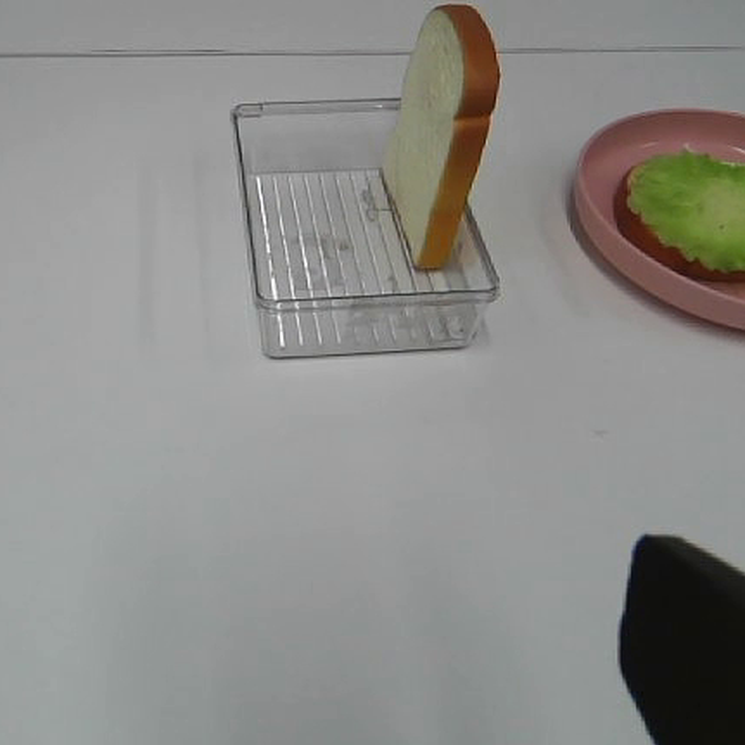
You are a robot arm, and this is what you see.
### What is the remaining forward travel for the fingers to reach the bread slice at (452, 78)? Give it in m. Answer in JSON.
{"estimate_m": 0.382}

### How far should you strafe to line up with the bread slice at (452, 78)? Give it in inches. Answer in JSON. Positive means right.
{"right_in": 3.8}

